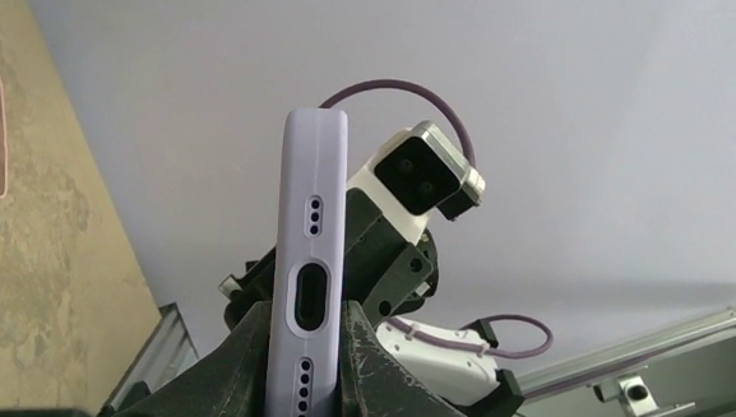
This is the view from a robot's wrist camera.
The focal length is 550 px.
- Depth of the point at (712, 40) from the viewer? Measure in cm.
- 78 cm
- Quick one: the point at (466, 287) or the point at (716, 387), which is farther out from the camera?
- The point at (716, 387)
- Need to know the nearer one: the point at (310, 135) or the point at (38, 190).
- The point at (310, 135)
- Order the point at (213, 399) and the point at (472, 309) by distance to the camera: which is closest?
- The point at (213, 399)
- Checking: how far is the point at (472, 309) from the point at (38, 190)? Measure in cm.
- 60 cm
